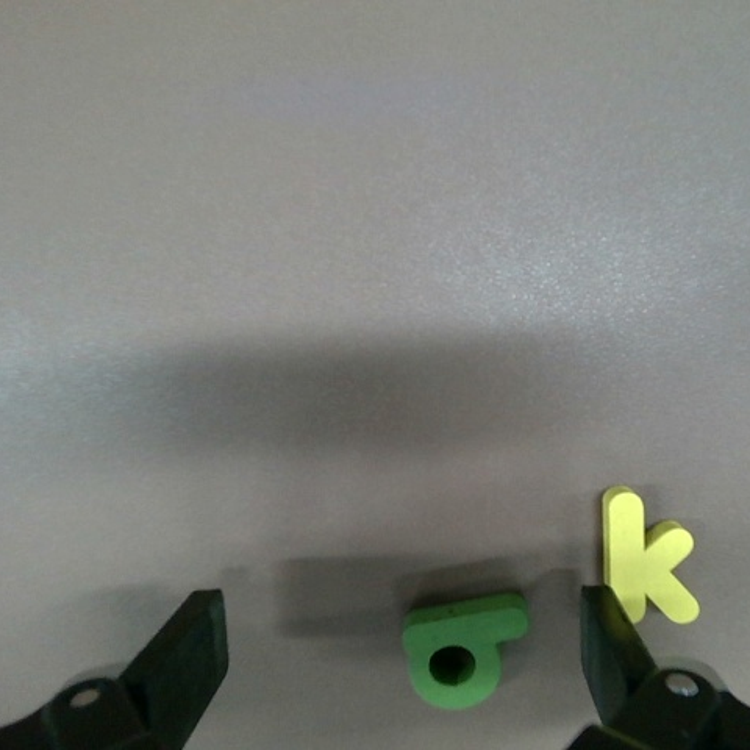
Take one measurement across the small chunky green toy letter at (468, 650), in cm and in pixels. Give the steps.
Real size ≈ 2.5 cm
Edge pixels: (460, 601), (478, 701)
Size in pixels = √((478 − 460)² + (701 − 601)²) = 102 px
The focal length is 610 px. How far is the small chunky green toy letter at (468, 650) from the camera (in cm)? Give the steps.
Depth = focal length × real size ÷ size in pixels = 610 × 2.5 ÷ 102 = 15.0 cm
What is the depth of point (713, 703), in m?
0.10
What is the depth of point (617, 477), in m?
0.15
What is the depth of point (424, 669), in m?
0.15
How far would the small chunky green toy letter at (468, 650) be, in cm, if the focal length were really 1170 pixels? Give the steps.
Depth = focal length × real size ÷ size in pixels = 1170 × 2.5 ÷ 102 = 28.7 cm
